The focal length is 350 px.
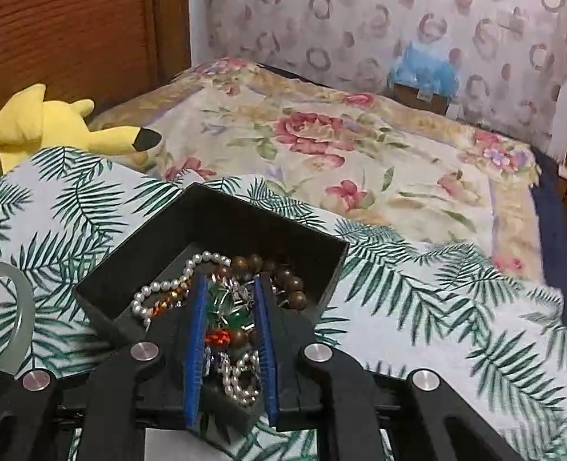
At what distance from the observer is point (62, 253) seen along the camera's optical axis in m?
0.268

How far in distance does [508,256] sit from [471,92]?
1307 millimetres

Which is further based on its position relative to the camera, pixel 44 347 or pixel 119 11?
pixel 119 11

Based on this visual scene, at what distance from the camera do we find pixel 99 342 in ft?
0.709

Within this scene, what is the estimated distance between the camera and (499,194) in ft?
2.951

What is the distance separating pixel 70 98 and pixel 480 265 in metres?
1.155

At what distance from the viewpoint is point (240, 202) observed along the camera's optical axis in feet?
0.822

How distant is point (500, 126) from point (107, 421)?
209.7 centimetres

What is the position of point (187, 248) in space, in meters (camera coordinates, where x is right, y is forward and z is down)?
(-0.079, 0.284, 0.016)

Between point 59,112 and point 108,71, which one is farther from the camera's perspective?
point 108,71

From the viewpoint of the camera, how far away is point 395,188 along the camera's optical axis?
0.868 metres

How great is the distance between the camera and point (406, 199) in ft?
2.757

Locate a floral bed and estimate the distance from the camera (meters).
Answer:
[347, 150], 0.981 meters

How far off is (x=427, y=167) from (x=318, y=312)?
0.887 metres

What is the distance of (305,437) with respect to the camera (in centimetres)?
18.9

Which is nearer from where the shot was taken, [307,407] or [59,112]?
[307,407]

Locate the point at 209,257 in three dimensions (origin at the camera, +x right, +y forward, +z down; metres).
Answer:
(-0.058, 0.274, 0.022)

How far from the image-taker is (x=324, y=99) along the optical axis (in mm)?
1219

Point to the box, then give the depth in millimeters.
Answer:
(139, 263), 234 millimeters

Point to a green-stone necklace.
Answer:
(232, 316)
